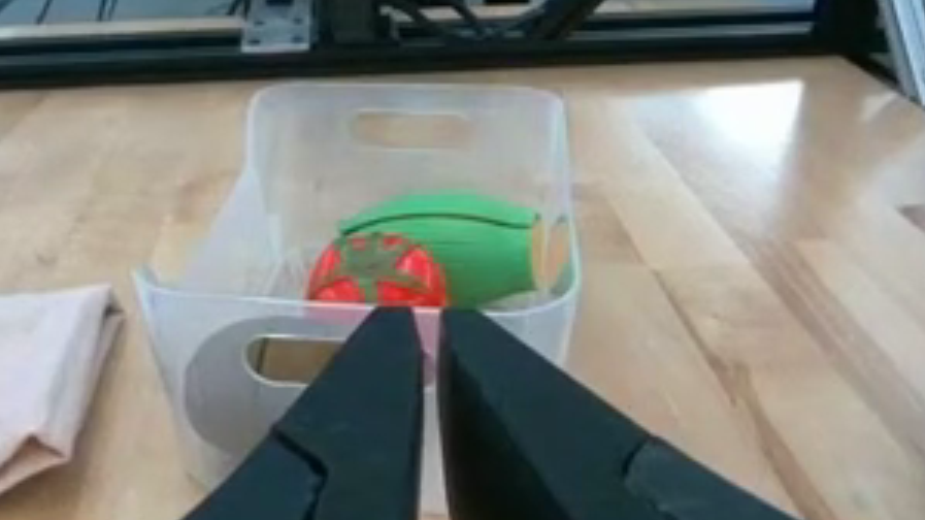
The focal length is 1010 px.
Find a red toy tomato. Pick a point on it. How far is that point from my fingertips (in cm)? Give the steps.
Where the fingertips would meet: pixel (435, 361), depth ≈ 11.0 cm
Red toy tomato: pixel (372, 270), depth ≈ 37.4 cm
Ahead = object depth − fingertip depth = 37.4 − 11.0 = 26.4 cm
Right of the fingertips ≈ 0.1 cm
Down from the fingertips ≈ 1.2 cm
Straight-line distance = √(ahead² + right² + down²) = √(26.4² + 0.1² + 1.2²) = 26.4 cm
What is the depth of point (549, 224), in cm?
41.3
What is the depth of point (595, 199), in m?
0.526
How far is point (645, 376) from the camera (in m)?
0.384
